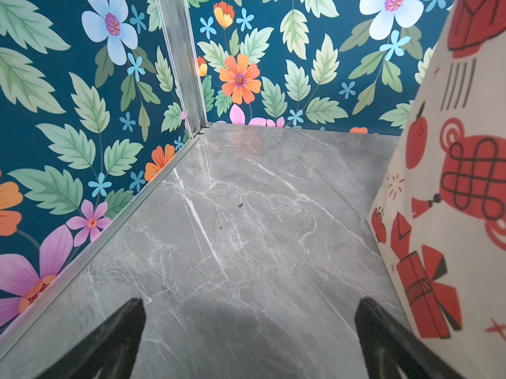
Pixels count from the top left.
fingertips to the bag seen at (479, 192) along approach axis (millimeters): 26
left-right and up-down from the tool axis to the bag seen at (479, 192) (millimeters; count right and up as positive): [106, 41]
